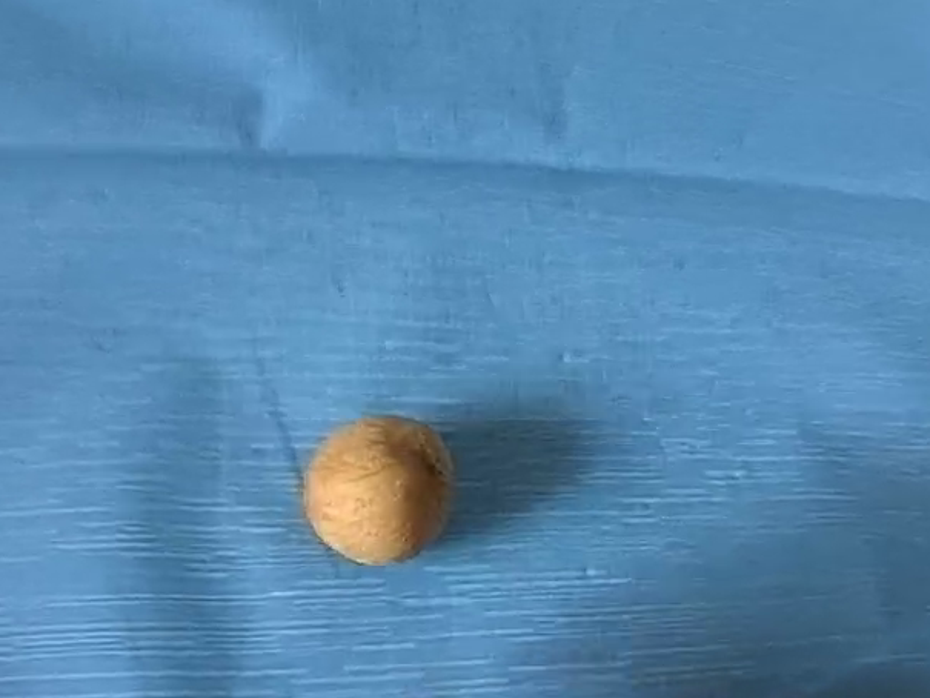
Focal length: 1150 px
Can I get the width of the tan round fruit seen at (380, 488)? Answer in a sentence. For the tan round fruit seen at (380, 488), the width is 2.6 cm.
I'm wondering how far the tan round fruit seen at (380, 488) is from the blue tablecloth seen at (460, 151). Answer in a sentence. The actual distance between the blue tablecloth seen at (460, 151) and the tan round fruit seen at (380, 488) is close to 8.6 cm.
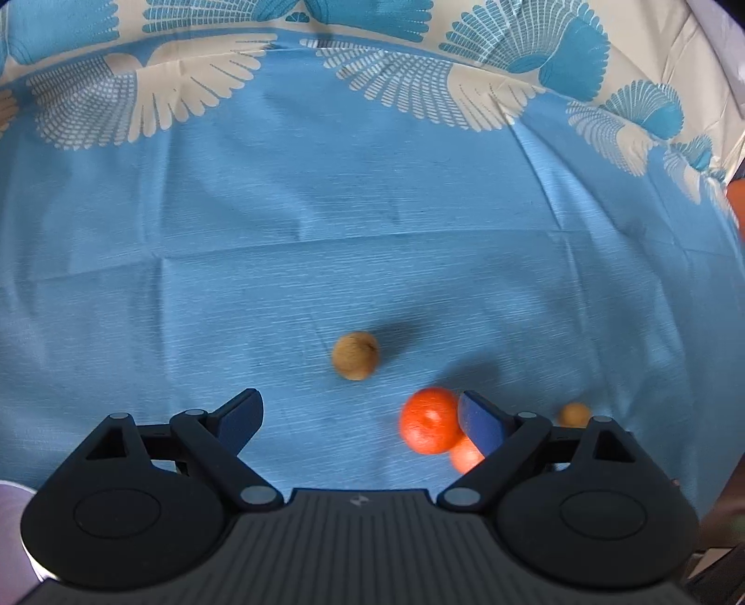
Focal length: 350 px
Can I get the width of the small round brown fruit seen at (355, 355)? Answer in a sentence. For the small round brown fruit seen at (355, 355), the width is 2.6 cm.
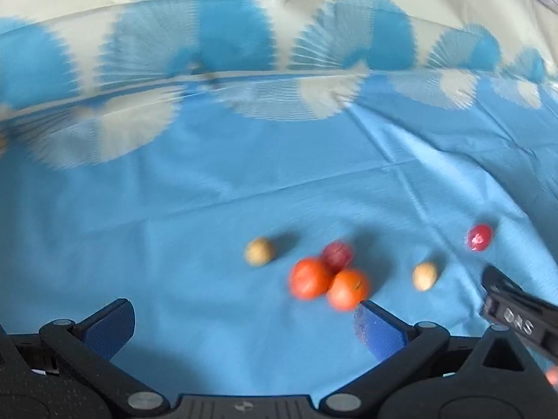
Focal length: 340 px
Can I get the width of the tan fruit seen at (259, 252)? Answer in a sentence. For the tan fruit seen at (259, 252), the width is 2.8 cm.
